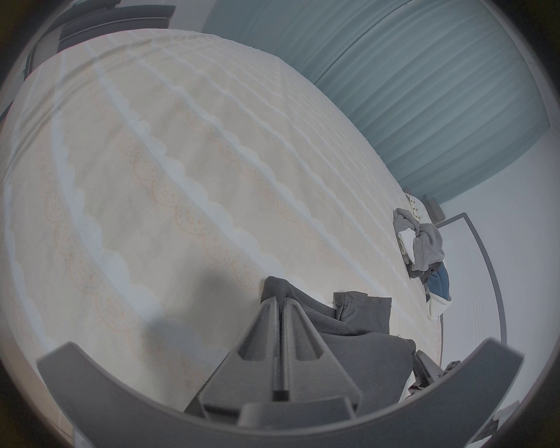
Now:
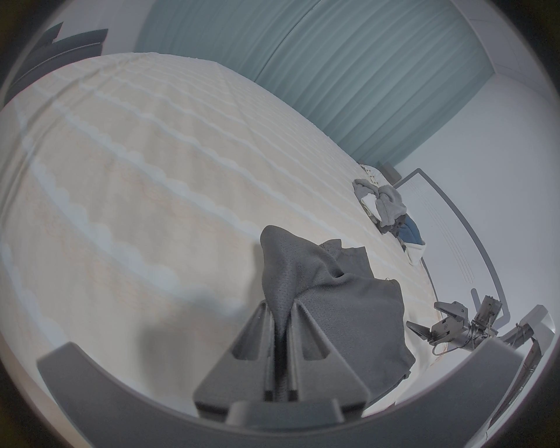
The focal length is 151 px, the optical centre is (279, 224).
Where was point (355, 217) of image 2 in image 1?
[386, 253]
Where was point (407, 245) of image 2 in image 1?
[432, 296]
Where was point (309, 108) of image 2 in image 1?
[364, 121]
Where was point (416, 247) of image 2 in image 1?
[440, 301]
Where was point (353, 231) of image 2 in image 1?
[380, 269]
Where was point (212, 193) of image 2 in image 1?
[212, 184]
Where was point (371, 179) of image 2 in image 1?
[413, 212]
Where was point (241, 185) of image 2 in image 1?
[254, 182]
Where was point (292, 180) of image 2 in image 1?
[324, 192]
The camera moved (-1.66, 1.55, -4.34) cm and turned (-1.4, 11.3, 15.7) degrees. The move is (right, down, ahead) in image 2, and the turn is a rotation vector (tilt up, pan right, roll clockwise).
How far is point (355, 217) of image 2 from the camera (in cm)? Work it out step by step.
In image 1: (386, 253)
Lens distortion: too large to triangulate
Depth by eye ≈ 35.7 cm
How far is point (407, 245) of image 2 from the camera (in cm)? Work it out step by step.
In image 1: (432, 296)
Lens distortion: too large to triangulate
Depth by eye ≈ 56.9 cm
